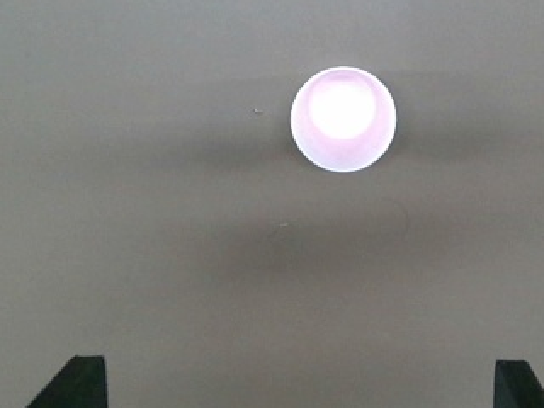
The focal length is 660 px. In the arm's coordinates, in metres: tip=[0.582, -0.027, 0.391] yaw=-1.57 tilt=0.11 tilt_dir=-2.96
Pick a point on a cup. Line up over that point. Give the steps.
Cup: at (345, 119)
Going straight down, the gripper lands at: (323, 112)
Offset right in the image ≈ 0.018 m
Offset up in the image ≈ -0.007 m
Image right, in the arm's axes = (cos(yaw), sin(yaw)) = (cos(-1.57), sin(-1.57)) = (0.001, -1.000)
Image up, in the arm's axes = (-sin(yaw), cos(yaw)) = (1.000, 0.001)
Move = offset right · image right + offset up · image up = 0.018 · (0.001, -1.000) + (-0.007) · (1.000, 0.001) = (-0.007, -0.018) m
New position = tip + move = (0.582, -0.027) + (-0.007, -0.018) = (0.575, -0.045) m
Length of the move = √((-0.007)² + (-0.018)²) = 0.019 m
Lined up already (within 0.02 m)? 0.019 < 0.02, so yes
